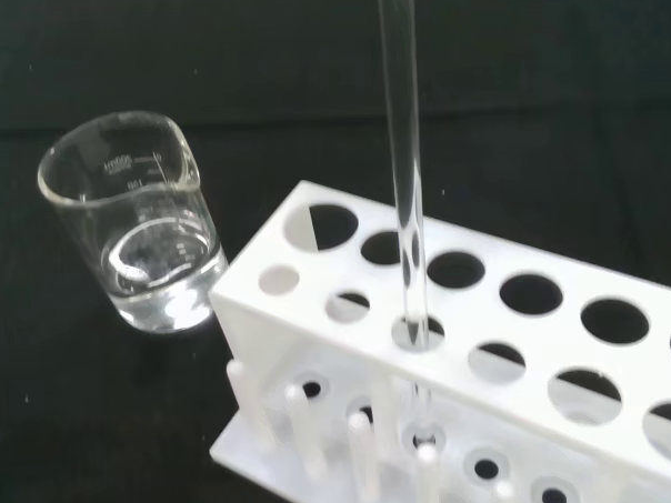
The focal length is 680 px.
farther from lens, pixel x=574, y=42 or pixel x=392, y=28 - Pixel x=574, y=42.
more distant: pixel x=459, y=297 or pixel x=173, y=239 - Pixel x=173, y=239.
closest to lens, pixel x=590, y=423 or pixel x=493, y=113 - Pixel x=590, y=423.
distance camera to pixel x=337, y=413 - 313 millimetres.
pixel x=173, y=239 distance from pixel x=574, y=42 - 338 millimetres.
